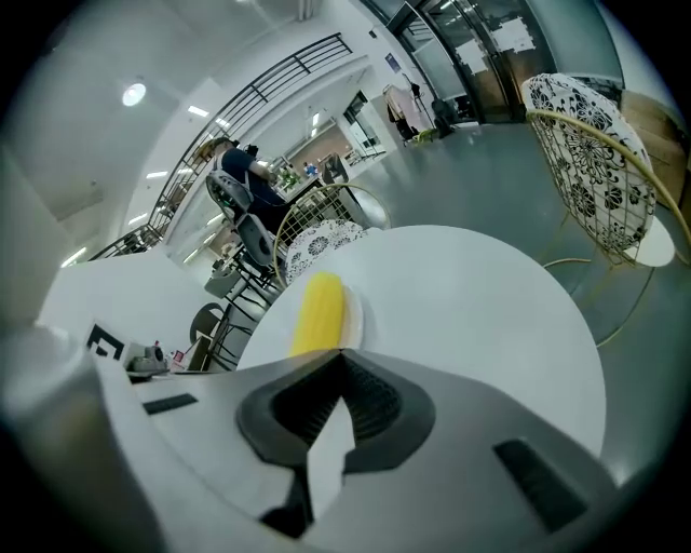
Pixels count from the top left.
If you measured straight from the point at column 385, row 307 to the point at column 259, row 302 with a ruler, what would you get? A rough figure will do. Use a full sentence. The point at column 259, row 302 lies at a distance from the point at column 385, row 307 of about 2.5 m.
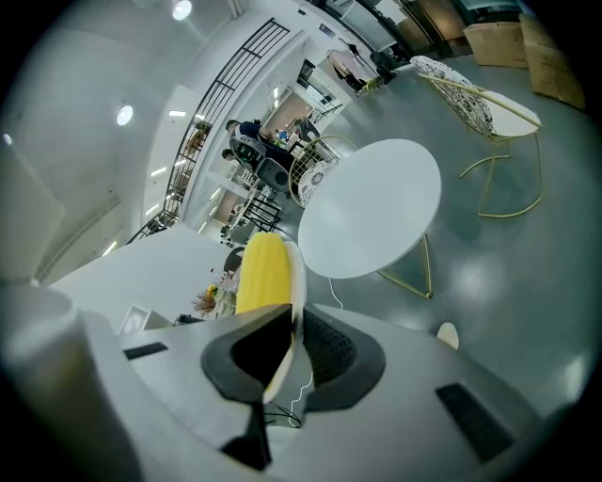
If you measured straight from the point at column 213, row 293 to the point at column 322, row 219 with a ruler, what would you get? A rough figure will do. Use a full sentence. The point at column 322, row 219 lies at a distance from the point at column 213, row 293 of about 1.2 m.
